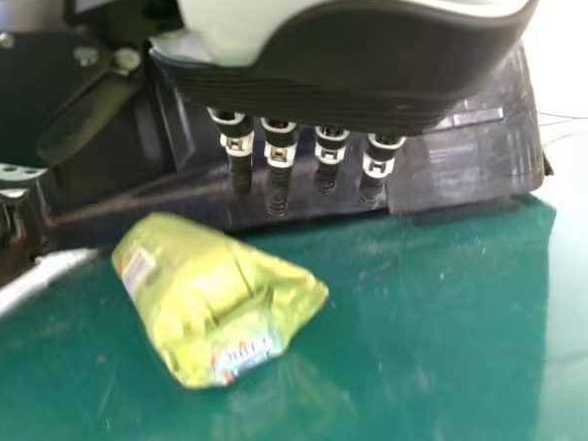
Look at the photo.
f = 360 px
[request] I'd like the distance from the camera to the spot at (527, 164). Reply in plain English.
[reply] The range from the camera to the spot at (527, 164) is 186 millimetres.
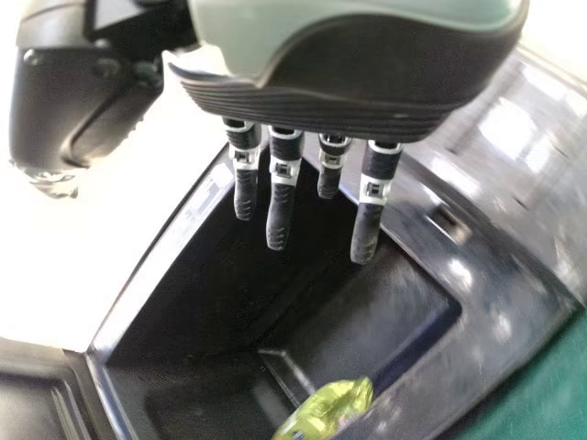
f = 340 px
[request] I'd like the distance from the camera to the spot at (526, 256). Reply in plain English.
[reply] The range from the camera to the spot at (526, 256) is 132 millimetres.
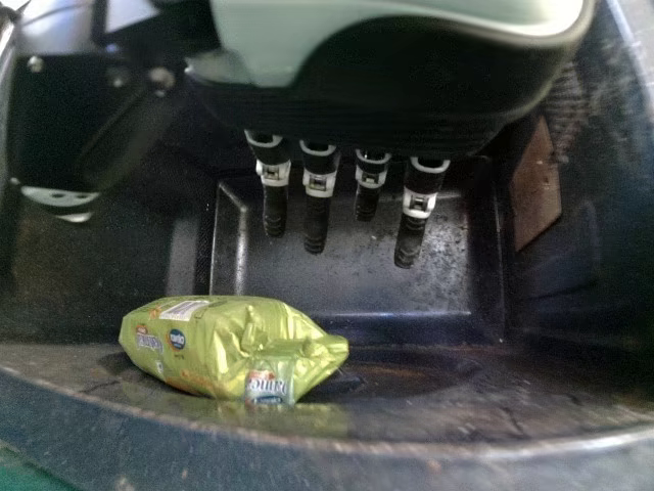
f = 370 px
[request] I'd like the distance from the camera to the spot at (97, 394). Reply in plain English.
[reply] The range from the camera to the spot at (97, 394) is 99 millimetres.
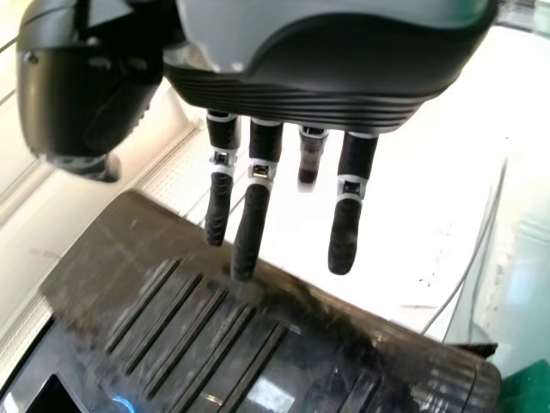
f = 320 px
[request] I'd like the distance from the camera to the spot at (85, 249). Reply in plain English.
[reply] The range from the camera to the spot at (85, 249) is 230 millimetres.
